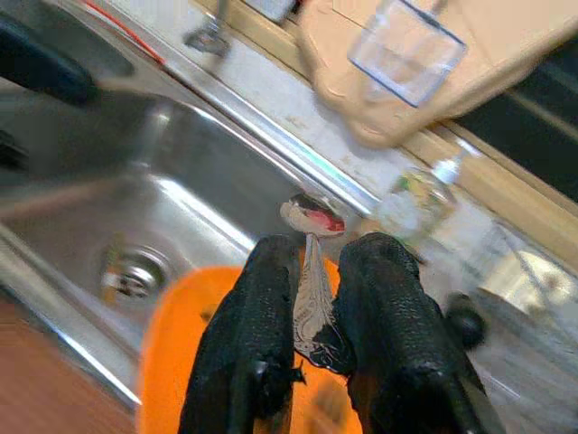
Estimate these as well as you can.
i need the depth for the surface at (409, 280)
7.3cm
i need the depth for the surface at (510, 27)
48.7cm
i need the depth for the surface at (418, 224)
46.4cm
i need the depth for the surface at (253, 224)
59.3cm
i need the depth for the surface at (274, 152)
59.0cm
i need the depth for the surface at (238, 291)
7.2cm
